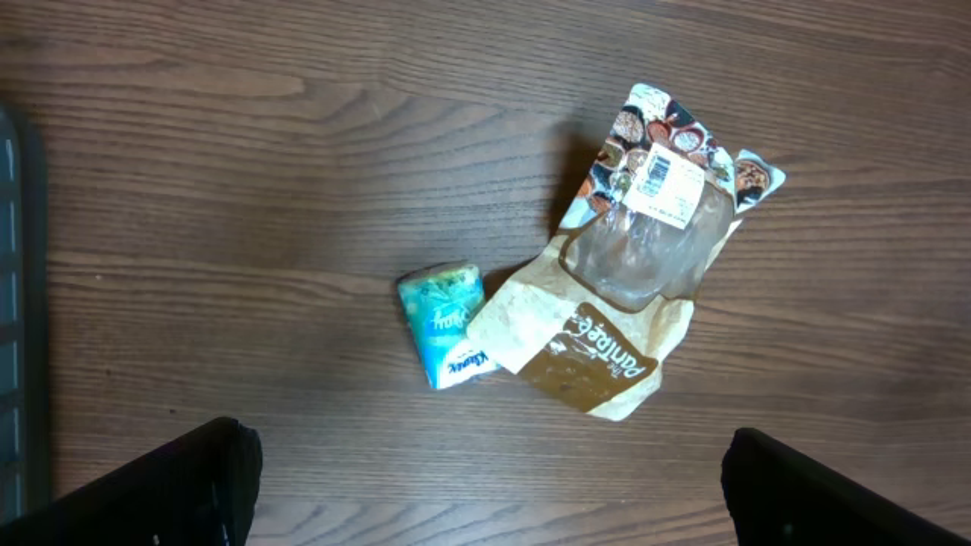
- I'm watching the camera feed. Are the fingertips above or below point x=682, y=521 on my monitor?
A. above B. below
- A. above
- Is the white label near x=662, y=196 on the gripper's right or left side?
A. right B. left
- A. right
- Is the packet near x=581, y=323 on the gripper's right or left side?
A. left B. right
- B. right
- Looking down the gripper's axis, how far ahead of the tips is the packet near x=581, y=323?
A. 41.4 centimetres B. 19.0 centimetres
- B. 19.0 centimetres
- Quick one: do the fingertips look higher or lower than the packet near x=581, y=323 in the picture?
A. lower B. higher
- A. lower
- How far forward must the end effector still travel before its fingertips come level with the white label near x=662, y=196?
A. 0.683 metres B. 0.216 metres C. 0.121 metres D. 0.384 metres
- B. 0.216 metres
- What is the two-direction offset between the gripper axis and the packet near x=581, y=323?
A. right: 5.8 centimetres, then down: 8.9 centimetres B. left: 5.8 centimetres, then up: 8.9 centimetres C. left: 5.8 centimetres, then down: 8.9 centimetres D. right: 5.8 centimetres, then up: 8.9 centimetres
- A. right: 5.8 centimetres, then down: 8.9 centimetres
